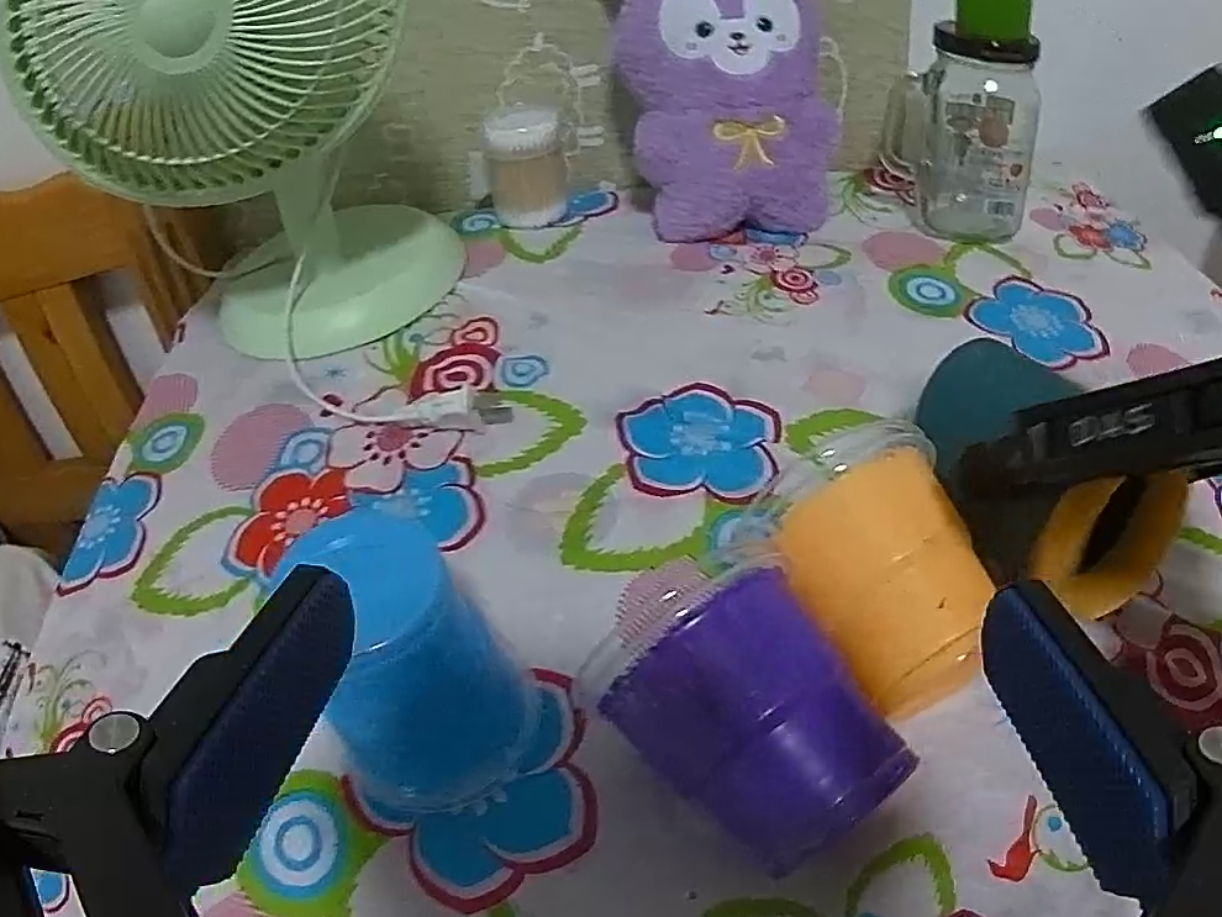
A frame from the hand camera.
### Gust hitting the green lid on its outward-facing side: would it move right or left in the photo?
Left.

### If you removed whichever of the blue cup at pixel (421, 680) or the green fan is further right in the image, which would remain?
The green fan.

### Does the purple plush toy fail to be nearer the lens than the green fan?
Yes.

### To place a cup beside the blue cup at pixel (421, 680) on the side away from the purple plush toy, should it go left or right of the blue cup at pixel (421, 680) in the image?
Left.

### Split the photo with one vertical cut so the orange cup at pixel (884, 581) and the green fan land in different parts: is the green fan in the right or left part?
Left.

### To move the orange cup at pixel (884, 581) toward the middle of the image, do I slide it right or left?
Left.

